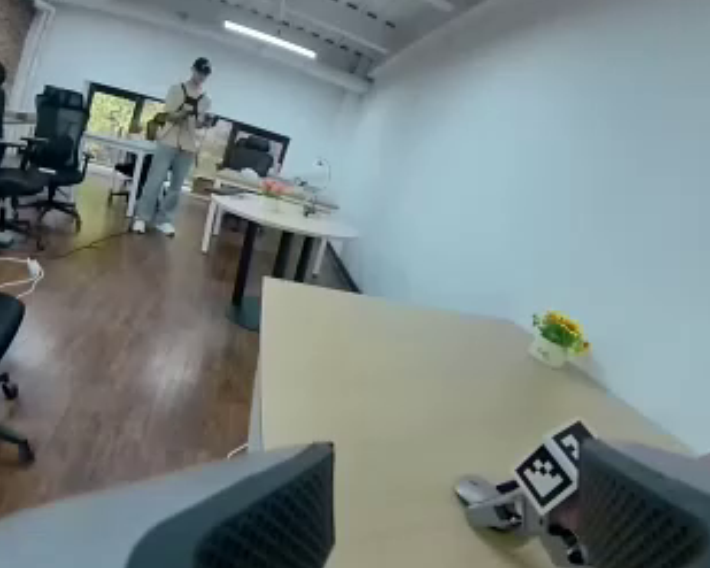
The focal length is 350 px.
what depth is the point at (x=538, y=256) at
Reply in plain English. I'd estimate 1.31m.
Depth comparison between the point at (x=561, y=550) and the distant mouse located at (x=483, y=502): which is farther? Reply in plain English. Looks like the distant mouse located at (x=483, y=502).
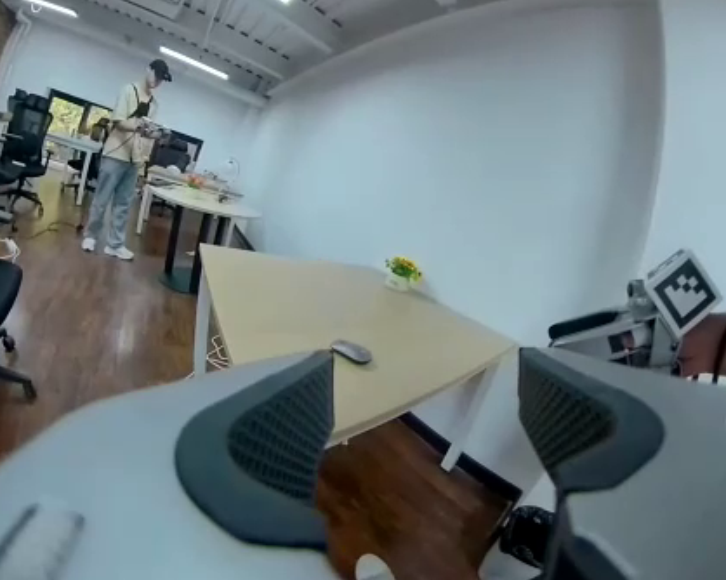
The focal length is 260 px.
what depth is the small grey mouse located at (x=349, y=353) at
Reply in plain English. I'd estimate 0.66m.
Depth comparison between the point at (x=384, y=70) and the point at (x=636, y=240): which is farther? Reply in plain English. Looks like the point at (x=384, y=70).
